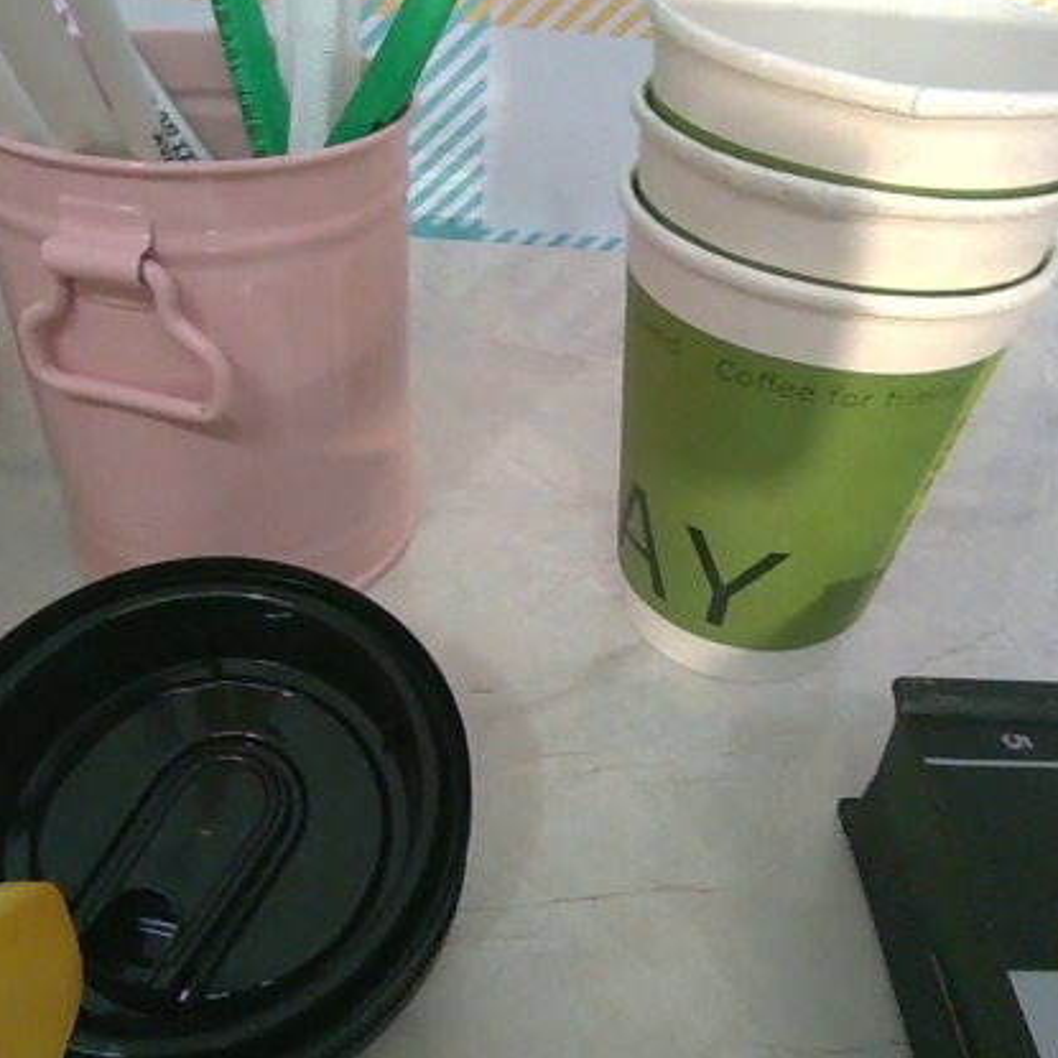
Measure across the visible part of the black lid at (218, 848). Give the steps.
Real size ~ 9.2 cm
Endpoints: (14, 629), (384, 1026)
Apparent size = sqrt((384 - 14)**2 + (1026 - 629)**2) = 543 px
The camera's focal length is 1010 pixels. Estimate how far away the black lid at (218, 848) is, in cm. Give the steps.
Distance = focal length * real size / apparent size = 1010 * 9.2 / 543 = 17.1 cm
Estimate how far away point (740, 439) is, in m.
0.199
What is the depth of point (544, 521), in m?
0.293
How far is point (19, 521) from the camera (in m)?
0.273
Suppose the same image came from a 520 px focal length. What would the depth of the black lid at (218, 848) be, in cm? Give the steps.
Distance = focal length * real size / apparent size = 520 * 9.2 / 543 = 8.8 cm
